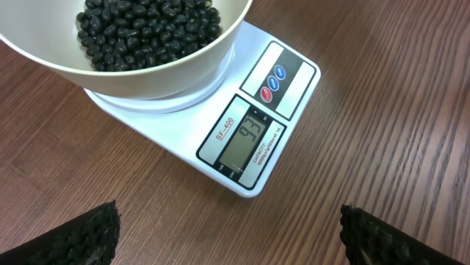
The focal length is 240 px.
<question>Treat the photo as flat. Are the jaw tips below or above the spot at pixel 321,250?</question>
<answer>above</answer>
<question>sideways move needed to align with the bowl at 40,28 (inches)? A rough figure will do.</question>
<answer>6 in left</answer>
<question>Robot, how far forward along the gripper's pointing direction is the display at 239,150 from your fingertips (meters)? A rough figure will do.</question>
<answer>approx. 0.11 m</answer>
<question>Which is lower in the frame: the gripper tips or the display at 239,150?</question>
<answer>the gripper tips</answer>
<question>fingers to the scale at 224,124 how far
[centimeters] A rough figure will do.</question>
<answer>approx. 12 cm</answer>
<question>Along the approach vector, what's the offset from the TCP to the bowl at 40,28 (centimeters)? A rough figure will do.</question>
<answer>approx. 12 cm</answer>
